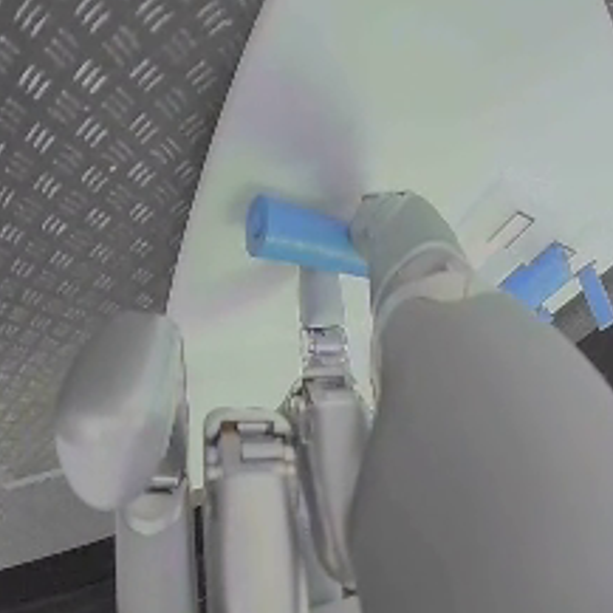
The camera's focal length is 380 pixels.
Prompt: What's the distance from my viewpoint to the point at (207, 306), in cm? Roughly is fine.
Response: 15 cm

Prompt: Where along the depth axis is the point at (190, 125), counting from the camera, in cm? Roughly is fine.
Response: 10 cm

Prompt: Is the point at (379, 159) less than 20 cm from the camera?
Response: yes

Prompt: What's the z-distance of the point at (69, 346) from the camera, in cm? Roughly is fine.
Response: 14 cm

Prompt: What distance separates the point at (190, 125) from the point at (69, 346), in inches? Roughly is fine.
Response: 4 in

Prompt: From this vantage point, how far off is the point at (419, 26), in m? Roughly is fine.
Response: 0.09 m

